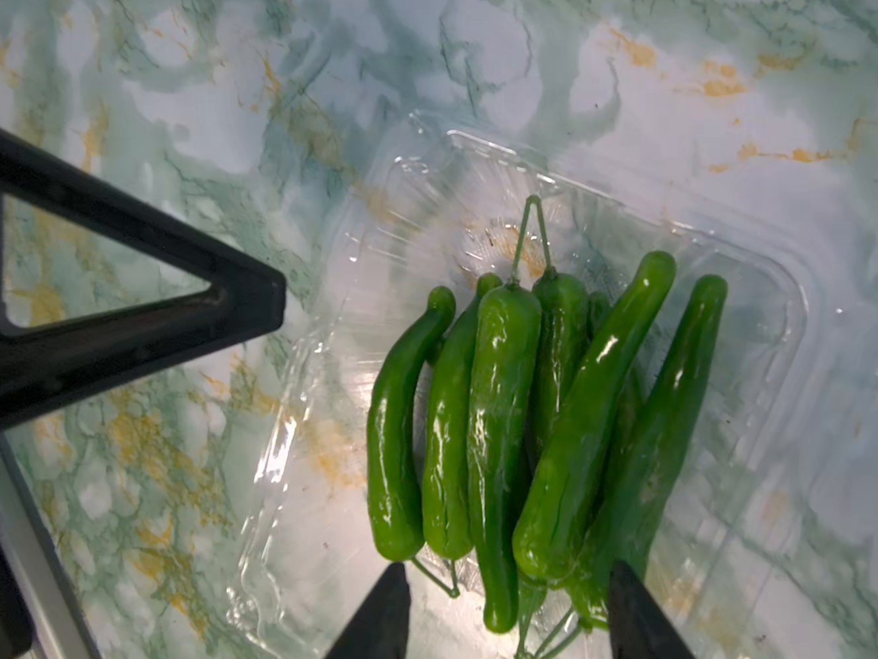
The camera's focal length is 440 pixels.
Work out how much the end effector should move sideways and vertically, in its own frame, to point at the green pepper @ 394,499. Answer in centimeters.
The alignment correction needed for the green pepper @ 394,499 in the gripper's frame is 3.7 cm to the left and 3.6 cm down.
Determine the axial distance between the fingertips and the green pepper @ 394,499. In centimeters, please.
6.0 cm in the pointing direction.
